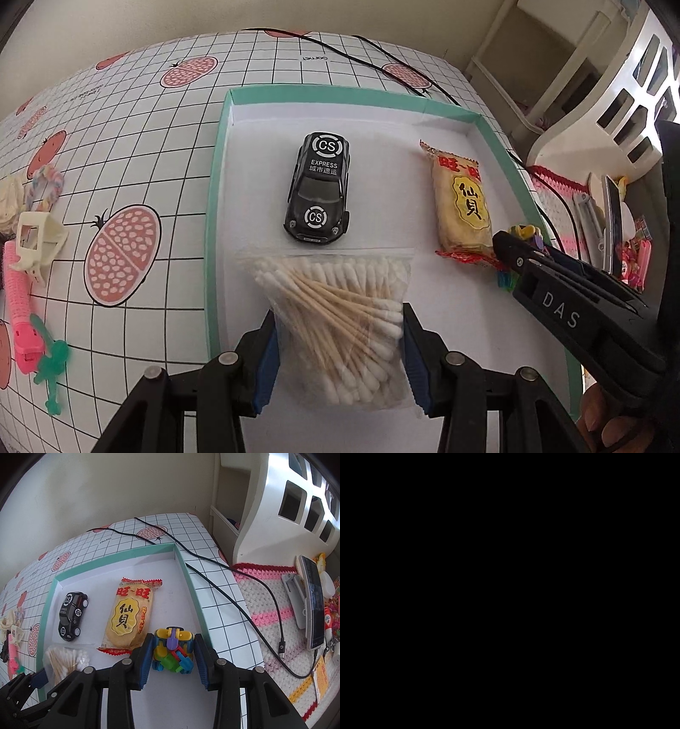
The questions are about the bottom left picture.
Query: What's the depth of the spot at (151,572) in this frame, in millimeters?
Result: 192 millimeters
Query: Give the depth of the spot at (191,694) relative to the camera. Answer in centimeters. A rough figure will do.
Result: 11 centimeters
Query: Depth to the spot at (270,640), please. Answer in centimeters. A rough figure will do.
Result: 14 centimeters
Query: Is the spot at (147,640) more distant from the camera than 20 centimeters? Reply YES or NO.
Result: NO
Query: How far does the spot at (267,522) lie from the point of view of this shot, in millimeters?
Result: 121 millimeters
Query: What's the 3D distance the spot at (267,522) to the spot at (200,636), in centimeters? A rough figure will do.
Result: 18 centimeters
